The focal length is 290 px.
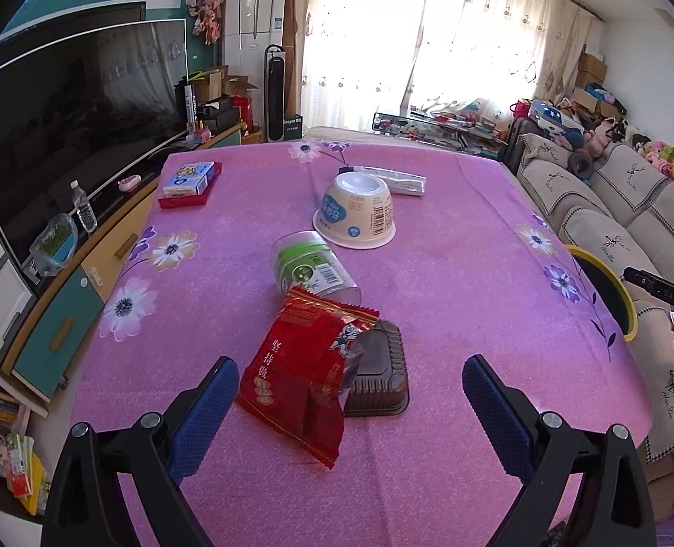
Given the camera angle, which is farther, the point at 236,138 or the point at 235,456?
the point at 236,138

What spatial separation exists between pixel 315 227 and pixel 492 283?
0.658 ft

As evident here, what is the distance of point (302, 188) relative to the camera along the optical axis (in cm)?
37.6

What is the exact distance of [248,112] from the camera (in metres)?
1.927

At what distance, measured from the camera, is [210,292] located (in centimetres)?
23.8

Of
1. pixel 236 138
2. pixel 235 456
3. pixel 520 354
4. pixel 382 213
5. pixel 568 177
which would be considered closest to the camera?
pixel 235 456

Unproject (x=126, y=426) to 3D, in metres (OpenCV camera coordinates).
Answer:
(-0.154, 0.108, 0.142)

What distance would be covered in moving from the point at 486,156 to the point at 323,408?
2.693 m

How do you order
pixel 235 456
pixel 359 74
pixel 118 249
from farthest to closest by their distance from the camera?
1. pixel 359 74
2. pixel 118 249
3. pixel 235 456

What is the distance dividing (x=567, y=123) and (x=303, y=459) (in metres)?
2.739

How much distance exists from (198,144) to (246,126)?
649 millimetres

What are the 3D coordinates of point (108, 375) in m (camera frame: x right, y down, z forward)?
(-0.188, 0.080, 0.166)

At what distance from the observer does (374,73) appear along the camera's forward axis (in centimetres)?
221.6

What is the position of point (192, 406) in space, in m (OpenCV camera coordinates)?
(-0.046, 0.041, 0.074)

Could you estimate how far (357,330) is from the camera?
0.457 feet

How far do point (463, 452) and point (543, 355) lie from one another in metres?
0.129

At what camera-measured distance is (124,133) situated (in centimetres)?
110.1

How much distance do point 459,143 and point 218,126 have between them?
1981mm

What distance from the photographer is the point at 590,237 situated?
1.016 metres

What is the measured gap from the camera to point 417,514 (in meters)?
0.123

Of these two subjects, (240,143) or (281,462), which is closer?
(281,462)

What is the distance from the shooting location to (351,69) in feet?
7.251
